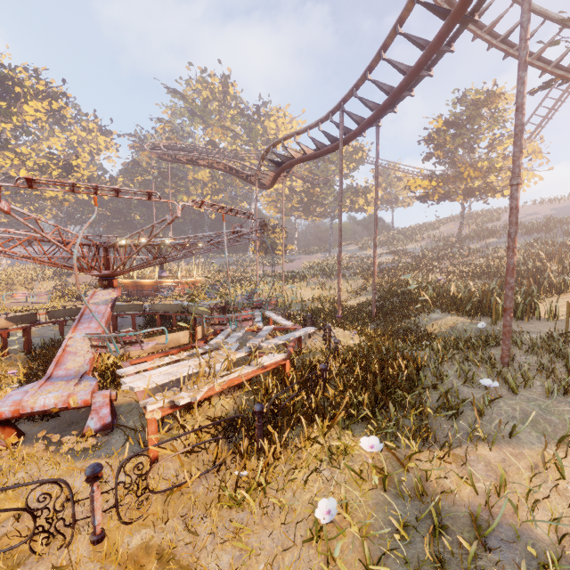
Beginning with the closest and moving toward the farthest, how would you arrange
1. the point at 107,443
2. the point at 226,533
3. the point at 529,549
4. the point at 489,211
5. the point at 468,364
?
the point at 529,549 < the point at 226,533 < the point at 107,443 < the point at 468,364 < the point at 489,211

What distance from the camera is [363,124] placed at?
40.4ft

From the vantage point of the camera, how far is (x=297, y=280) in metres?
30.5

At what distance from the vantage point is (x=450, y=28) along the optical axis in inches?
336

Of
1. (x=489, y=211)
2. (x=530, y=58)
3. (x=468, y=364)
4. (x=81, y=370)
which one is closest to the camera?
(x=81, y=370)

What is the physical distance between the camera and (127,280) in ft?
84.4

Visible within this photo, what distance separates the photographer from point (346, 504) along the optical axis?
116 inches

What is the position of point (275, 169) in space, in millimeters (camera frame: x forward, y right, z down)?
(18391, -603, -7442)

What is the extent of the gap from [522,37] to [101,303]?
440 inches

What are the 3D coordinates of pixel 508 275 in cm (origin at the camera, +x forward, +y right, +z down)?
(584, 459, -19)

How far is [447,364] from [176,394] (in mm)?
5308

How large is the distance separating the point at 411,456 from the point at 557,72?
56.3 ft

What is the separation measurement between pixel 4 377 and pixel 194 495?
6691 millimetres

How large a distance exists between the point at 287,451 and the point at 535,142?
35992 millimetres

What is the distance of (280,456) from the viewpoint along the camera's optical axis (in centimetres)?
404

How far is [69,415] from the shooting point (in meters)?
5.30

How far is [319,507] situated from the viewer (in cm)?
276

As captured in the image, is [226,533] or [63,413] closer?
[226,533]

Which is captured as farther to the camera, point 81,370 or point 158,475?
point 81,370

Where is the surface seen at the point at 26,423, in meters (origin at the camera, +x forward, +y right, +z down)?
(5.05, -4.59, 2.45)

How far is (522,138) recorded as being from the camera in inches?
221

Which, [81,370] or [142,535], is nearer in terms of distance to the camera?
[142,535]

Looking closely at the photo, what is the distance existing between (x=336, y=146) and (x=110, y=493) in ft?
48.2
